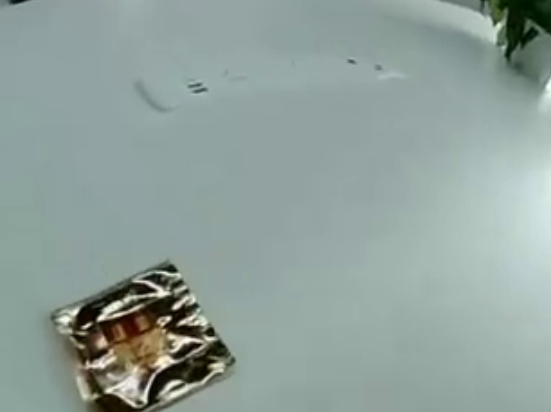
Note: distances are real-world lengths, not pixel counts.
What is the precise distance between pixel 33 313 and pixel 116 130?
0.153 metres

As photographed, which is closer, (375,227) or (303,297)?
(303,297)

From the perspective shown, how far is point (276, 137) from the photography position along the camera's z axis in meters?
0.273

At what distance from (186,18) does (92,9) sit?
0.171m

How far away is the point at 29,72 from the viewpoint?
319 millimetres

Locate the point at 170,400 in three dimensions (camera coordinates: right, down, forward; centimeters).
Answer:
(-3.8, 7.6, 13.0)

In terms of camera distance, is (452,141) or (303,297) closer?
(303,297)

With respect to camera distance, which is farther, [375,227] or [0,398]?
[375,227]

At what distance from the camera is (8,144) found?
9.01 inches

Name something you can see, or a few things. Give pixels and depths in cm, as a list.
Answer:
- crinkly gold sachet (141, 367): 13.7 cm
- white table (337, 197): 23.8 cm

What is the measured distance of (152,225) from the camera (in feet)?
0.640

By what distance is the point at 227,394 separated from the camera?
0.456 feet

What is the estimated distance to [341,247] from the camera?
208 millimetres

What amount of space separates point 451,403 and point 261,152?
19.1 centimetres

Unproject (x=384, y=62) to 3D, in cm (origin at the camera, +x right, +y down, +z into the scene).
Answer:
(14.8, -18.3, 44.9)

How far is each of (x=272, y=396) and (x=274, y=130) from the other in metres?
0.191

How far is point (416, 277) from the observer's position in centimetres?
20.4

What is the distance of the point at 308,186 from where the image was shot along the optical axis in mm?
240
